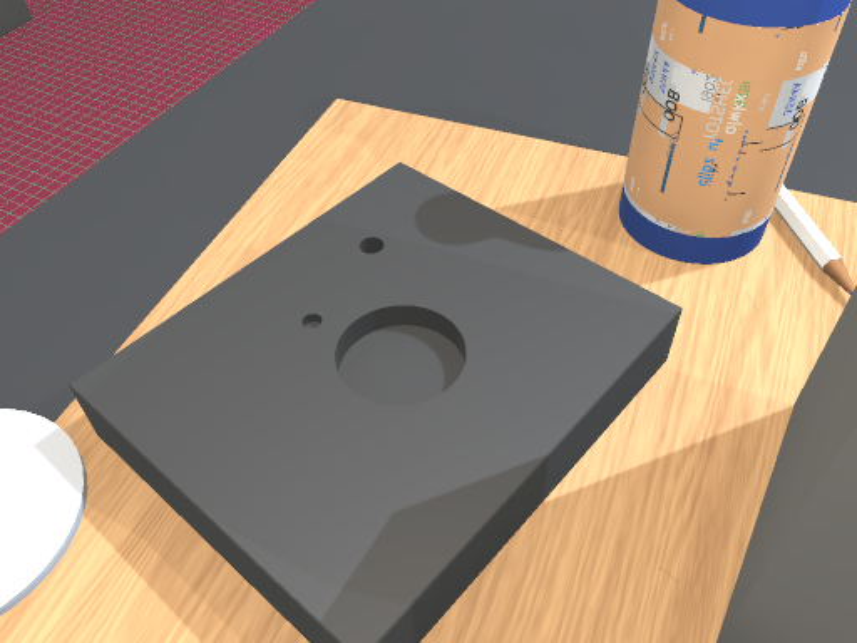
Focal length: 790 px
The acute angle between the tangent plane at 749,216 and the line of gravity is 0°.
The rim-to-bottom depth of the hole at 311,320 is 0.004m.
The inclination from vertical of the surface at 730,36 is 0°.
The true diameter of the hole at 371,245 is 0.010m.
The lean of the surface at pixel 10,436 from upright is 90°.
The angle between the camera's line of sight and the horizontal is 47°.
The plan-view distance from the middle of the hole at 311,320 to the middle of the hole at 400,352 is 0.035m.
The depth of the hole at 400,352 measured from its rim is 0.011m.
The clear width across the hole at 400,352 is 0.045m.
